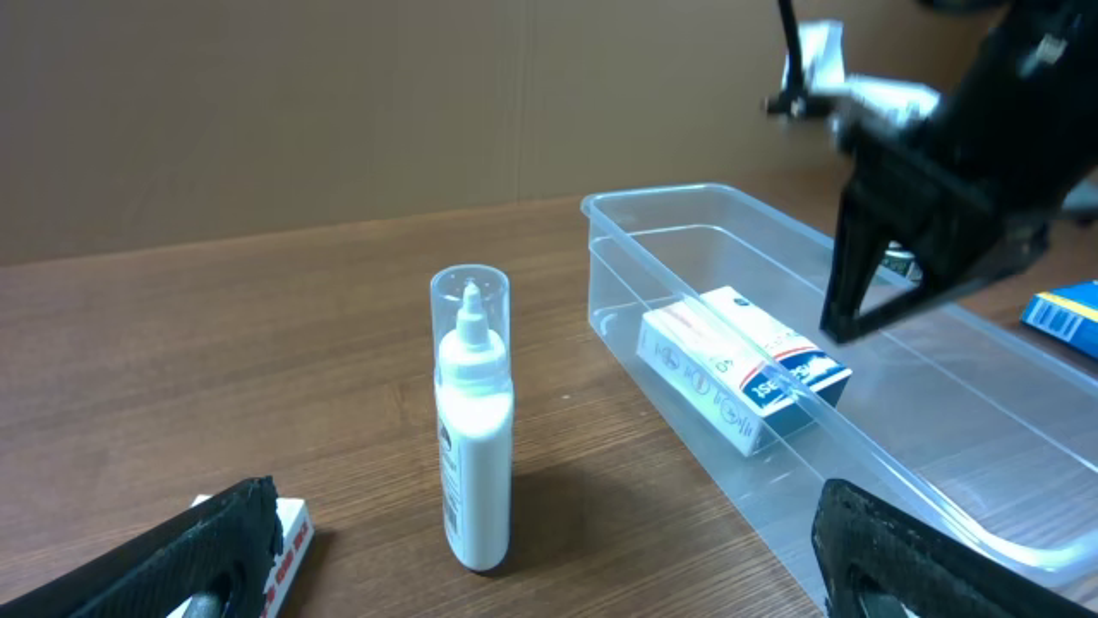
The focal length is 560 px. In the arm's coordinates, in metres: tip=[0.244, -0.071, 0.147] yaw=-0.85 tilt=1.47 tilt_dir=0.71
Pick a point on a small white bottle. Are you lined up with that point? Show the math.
Small white bottle: at (470, 302)
Spot straight below the gripper: below the picture
Gap right in the picture ≈ -0.026 m
Gap up in the picture ≈ 0.110 m
Picture right, in the arm's axes = (cos(yaw), sin(yaw)) = (cos(-0.85), sin(-0.85)) = (0.660, -0.751)
Picture up, in the arm's axes = (-sin(yaw), cos(yaw)) = (0.751, 0.660)
Move = gap right · picture right + gap up · picture up = -0.026 · (0.660, -0.751) + 0.110 · (0.751, 0.660) = (0.065, 0.092) m
New position = tip + move = (0.244, -0.071) + (0.065, 0.092) = (0.309, 0.021) m
Length of the move = √(0.065² + 0.092²) = 0.113 m
Lined up (within 0.02 m)? 0.113 ≥ 0.02, so no
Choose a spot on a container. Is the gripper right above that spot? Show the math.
Container: at (958, 431)
Spot straight below the gripper: below the picture
Gap right in the picture ≈ 0.241 m
Gap up in the picture ≈ 0.169 m
Picture right, in the arm's axes = (cos(yaw), sin(yaw)) = (cos(-0.85), sin(-0.85)) = (0.660, -0.751)
Picture up, in the arm's axes = (-sin(yaw), cos(yaw)) = (0.751, 0.660)
Move = gap right · picture right + gap up · picture up = 0.241 · (0.660, -0.751) + 0.169 · (0.751, 0.660) = (0.286, -0.069) m
New position = tip + move = (0.244, -0.071) + (0.286, -0.069) = (0.530, -0.140) m
Length of the move = √(0.286² + (-0.069)²) = 0.294 m
Lined up (within 0.02 m)? 0.294 ≥ 0.02, so no
